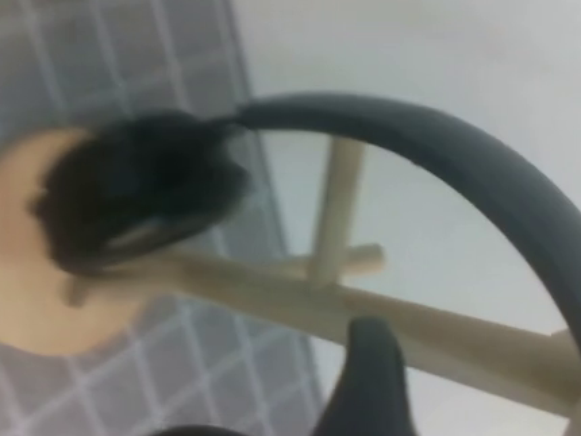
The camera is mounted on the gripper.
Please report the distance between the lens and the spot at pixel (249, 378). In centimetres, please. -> 54.4 centimetres
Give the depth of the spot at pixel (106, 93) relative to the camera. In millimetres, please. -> 410 millimetres
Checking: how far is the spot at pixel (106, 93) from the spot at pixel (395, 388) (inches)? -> 13.6 inches
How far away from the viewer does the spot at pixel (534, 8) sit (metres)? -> 0.381 metres
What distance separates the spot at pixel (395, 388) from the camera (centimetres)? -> 9.2 centimetres
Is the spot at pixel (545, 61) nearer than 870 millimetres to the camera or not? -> yes
